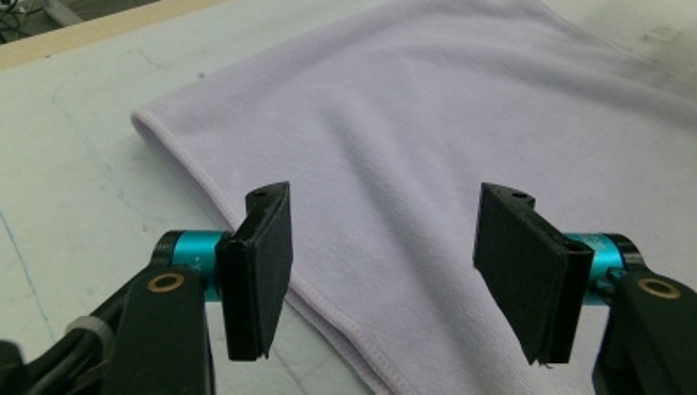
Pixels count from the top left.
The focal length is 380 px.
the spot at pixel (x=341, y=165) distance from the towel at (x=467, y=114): 0.106 m
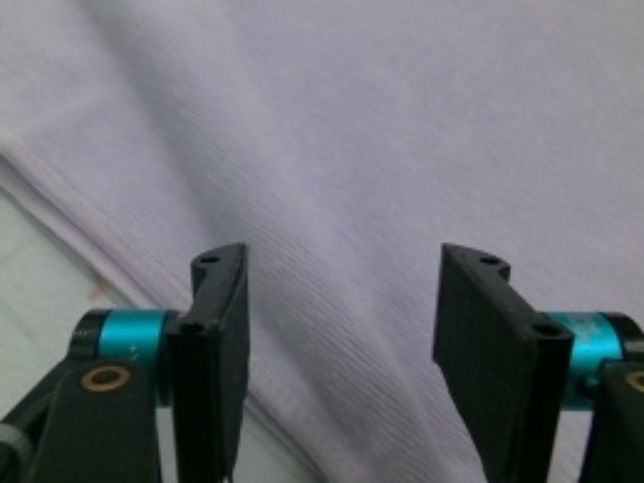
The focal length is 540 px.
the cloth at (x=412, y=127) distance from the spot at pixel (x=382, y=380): 0.089 m
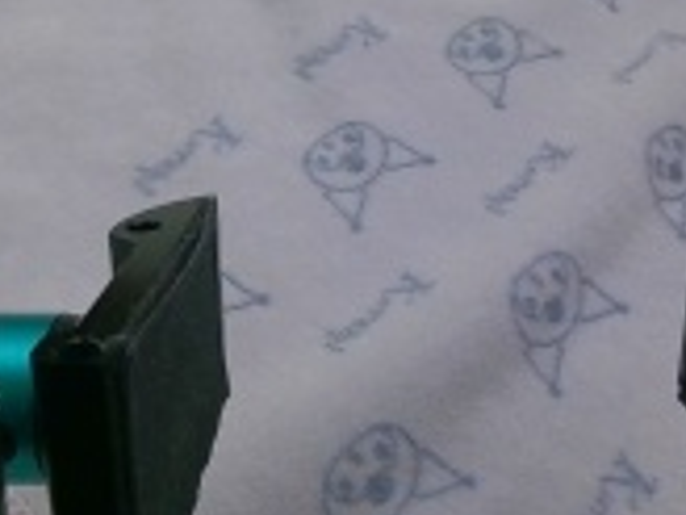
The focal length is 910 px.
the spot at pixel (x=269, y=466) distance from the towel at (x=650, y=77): 0.143 m
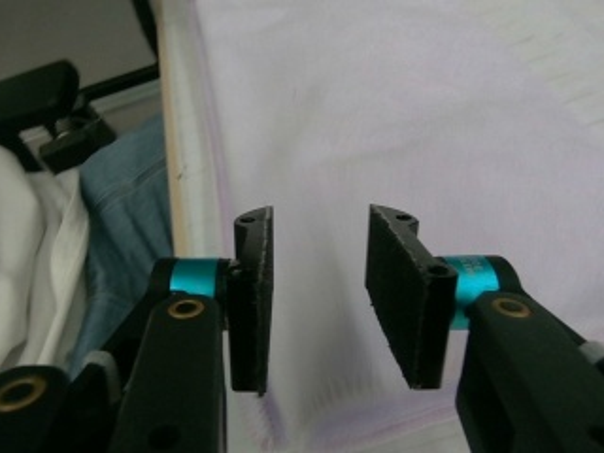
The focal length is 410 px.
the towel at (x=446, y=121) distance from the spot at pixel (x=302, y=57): 0.120 m
